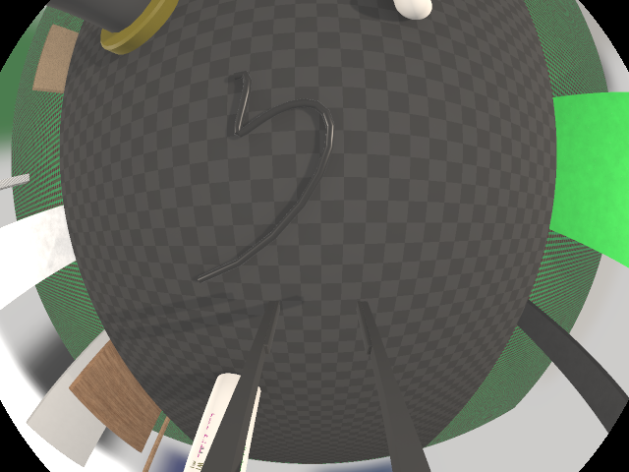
Prompt: I'd like to know how much farther point (x=300, y=317) is than point (x=173, y=185) from where the camera is. No need to be exact.
Response: 3 cm

Prompt: Compute the depth of the can at (x=213, y=421) in camera coordinates. No need to be exact.
Response: 14 cm

Prompt: From the camera's point of view, which is nearer: point (x=400, y=17) or point (x=153, y=414)?
Response: point (x=400, y=17)

Prompt: Now find how far point (x=300, y=317) is from the can at (x=213, y=421). No need to be exact.
Response: 13 cm

Prompt: how far point (x=185, y=116) from point (x=405, y=235)
No need to be exact.
Response: 19 cm

Prompt: What distance separates point (x=185, y=116) from the camera? No need to be exact.
Response: 13 cm

Prompt: the depth at point (x=405, y=235)? No need to be exact.
Response: 15 cm

Prompt: Report the point-to-point distance between point (x=200, y=222) and point (x=173, y=185). No need to be exact.
Response: 4 cm

